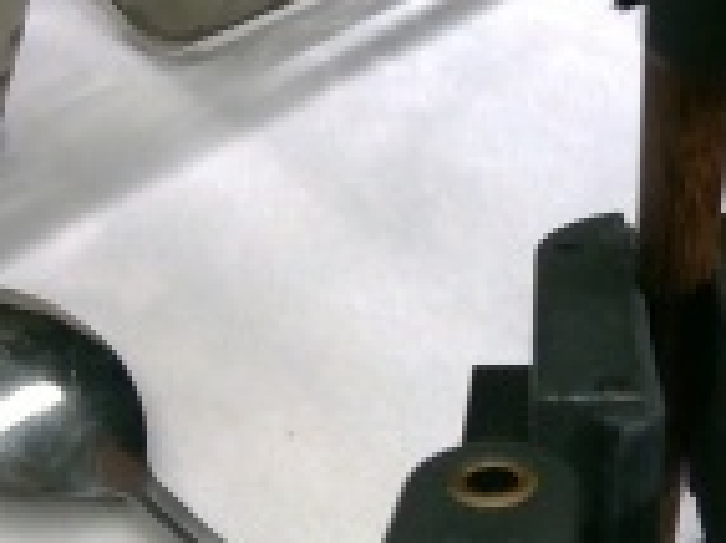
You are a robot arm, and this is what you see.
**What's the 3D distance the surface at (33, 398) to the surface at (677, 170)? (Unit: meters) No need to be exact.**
About 0.14 metres.

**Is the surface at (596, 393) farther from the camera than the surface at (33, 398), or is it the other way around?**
That's the surface at (33, 398).

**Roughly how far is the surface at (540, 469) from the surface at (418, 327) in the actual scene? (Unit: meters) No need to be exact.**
It comes to 0.16 metres.

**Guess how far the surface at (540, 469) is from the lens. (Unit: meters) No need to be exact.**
The camera is 0.08 metres from the surface at (540, 469).

